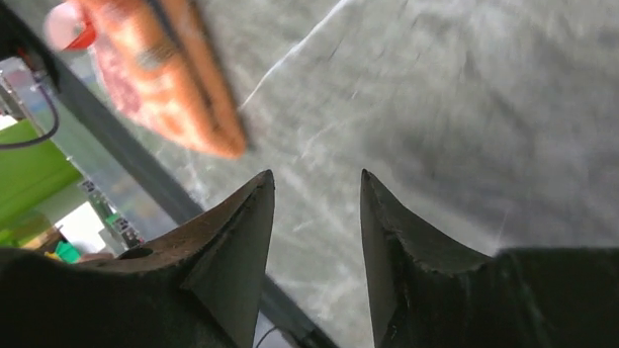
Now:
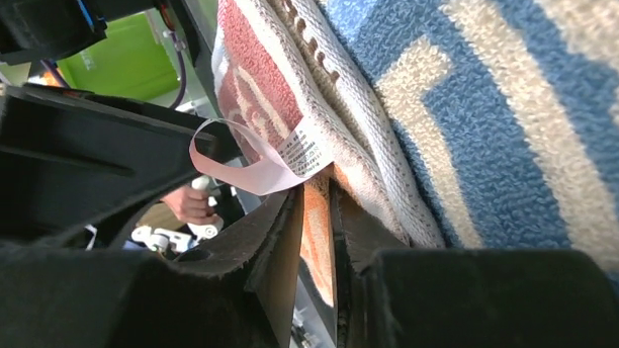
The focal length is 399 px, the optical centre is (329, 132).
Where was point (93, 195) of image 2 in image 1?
out of view
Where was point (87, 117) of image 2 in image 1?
out of view
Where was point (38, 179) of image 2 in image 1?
out of view
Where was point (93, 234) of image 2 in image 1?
out of view
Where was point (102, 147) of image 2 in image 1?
out of view
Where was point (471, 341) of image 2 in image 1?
on the gripper
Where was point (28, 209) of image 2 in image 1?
out of view
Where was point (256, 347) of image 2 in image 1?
on the gripper
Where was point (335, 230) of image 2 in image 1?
on the gripper
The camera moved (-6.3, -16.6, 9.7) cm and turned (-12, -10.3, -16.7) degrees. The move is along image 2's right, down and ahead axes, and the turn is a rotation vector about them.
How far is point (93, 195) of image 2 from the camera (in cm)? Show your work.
Match in image 1: out of view, so can't triangulate
Depth: about 16.2 cm
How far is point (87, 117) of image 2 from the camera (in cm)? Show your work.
Match in image 1: out of view, so can't triangulate
Depth: about 16.1 cm
